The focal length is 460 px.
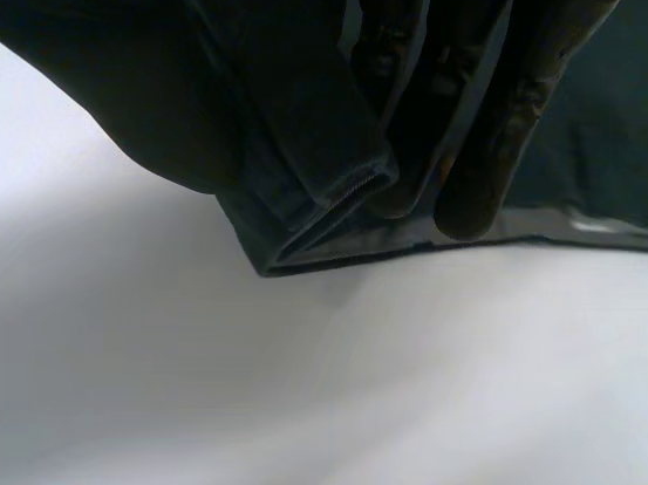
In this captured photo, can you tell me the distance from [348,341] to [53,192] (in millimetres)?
235

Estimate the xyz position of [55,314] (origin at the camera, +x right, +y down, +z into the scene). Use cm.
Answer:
(-18.2, 4.9, 31.2)

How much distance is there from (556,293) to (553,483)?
15.1 cm

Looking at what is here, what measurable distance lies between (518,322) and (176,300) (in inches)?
10.58

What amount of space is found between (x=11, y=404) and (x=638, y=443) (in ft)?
1.571

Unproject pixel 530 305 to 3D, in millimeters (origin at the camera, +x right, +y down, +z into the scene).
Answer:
(170, 51, 380)

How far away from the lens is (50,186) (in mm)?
317

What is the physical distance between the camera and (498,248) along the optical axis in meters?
0.379

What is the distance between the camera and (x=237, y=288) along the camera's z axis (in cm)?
33.7

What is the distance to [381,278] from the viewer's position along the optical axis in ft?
1.175

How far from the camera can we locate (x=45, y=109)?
31.9 centimetres

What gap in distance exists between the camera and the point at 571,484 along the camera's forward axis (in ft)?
1.225

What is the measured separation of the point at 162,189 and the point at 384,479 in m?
0.270

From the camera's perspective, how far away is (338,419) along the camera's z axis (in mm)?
345

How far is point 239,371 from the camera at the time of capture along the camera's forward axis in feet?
1.094

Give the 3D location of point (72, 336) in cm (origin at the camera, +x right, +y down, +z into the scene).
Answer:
(-17.1, 6.4, 31.3)

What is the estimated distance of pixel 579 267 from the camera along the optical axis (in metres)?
0.390

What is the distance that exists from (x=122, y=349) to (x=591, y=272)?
377 mm
